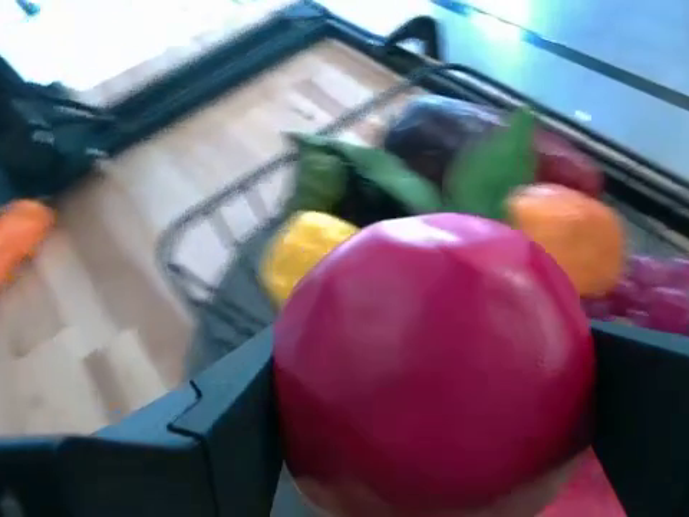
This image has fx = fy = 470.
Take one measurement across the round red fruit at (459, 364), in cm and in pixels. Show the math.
Actual span: about 5.8 cm
Edge pixels: (273, 364), (594, 364)
Span in the image = 594 - 273 = 321 px
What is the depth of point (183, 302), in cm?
37.8
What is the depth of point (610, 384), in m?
0.08
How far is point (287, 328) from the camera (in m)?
0.09
